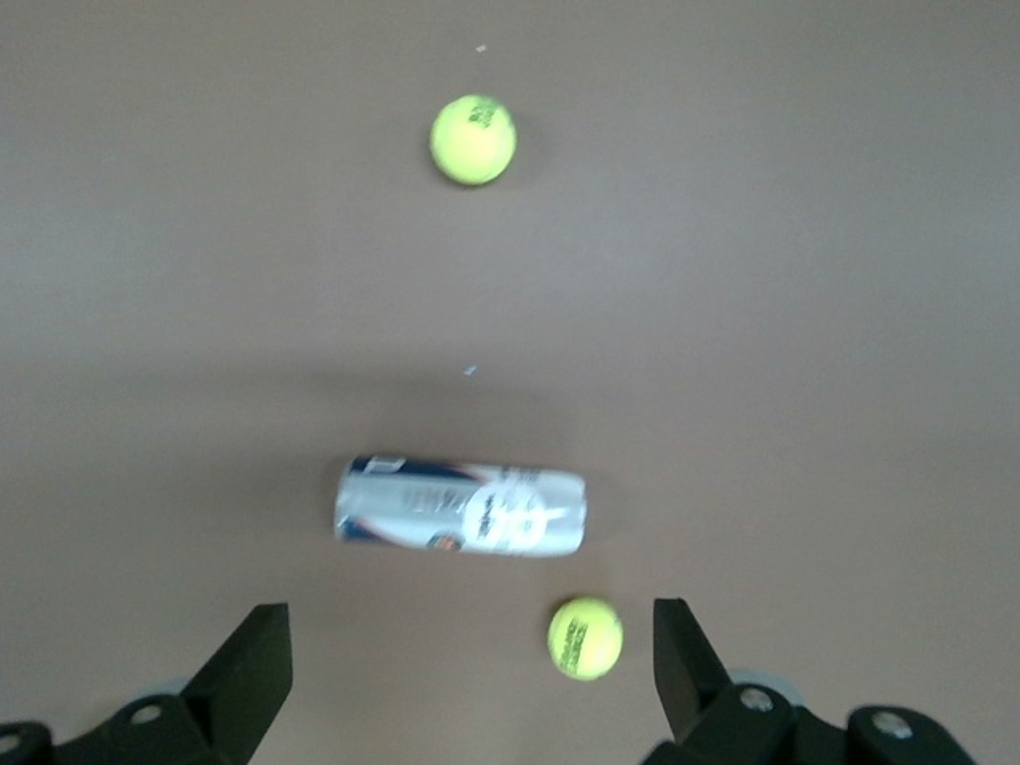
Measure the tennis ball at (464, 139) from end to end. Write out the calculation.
True span ≈ 6.9 cm
Opposite edges: (431, 139), (515, 139)
Apparent span = 515 - 431 = 84 px
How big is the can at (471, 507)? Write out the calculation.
True span ≈ 21.0 cm
Opposite edges: (339, 496), (585, 517)
Apparent span = √((585 - 339)² + (517 - 496)²) = 247 px
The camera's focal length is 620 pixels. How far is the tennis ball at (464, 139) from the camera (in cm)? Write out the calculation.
Depth = focal length × true span / apparent span = 620 × 6.9 / 84 = 50.9 cm
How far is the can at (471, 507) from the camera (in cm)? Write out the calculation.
Depth = focal length × true span / apparent span = 620 × 21.0 / 247 = 52.7 cm
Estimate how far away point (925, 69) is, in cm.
55.1
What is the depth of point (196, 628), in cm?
60.3
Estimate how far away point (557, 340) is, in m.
0.575
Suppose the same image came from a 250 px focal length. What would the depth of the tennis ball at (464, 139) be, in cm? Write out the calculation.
Depth = focal length × true span / apparent span = 250 × 6.9 / 84 = 20.5 cm
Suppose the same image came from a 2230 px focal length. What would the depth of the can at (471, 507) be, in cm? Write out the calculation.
Depth = focal length × true span / apparent span = 2230 × 21.0 / 247 = 189.6 cm
